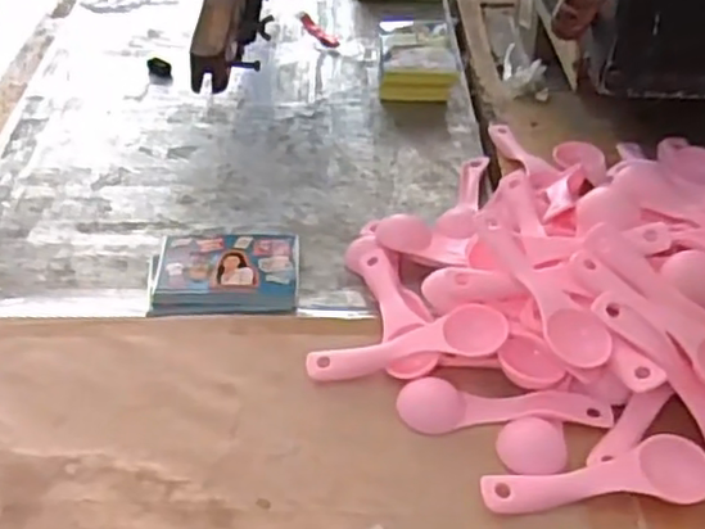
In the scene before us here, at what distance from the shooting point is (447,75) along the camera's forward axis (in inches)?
27.92

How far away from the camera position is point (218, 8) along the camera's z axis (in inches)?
23.41

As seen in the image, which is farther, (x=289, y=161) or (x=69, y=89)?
(x=69, y=89)

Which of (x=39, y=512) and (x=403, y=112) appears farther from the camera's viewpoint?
(x=403, y=112)

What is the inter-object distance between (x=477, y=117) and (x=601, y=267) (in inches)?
10.87

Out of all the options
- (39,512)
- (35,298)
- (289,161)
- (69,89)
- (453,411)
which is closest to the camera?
(39,512)

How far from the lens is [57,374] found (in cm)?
47.0

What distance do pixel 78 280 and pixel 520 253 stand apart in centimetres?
28.7

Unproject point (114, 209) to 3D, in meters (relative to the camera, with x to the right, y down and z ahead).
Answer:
(-0.176, -0.041, 0.601)

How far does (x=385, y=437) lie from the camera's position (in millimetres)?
440

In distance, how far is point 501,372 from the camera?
0.459 m

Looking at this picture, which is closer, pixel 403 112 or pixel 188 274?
pixel 188 274

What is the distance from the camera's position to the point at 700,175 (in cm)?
57.2

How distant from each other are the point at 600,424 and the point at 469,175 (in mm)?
240

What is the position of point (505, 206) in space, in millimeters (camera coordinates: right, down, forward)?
(103, -39, 560)

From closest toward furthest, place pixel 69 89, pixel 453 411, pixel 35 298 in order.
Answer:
pixel 453 411
pixel 35 298
pixel 69 89

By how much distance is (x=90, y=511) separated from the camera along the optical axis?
402 mm

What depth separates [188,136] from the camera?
681mm

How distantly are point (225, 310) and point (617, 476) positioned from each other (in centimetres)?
24.6

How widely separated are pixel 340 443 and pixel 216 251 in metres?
0.174

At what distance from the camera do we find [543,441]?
0.436 meters

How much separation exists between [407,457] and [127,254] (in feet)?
0.819

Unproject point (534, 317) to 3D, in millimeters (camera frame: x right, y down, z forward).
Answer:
(101, 30, 463)
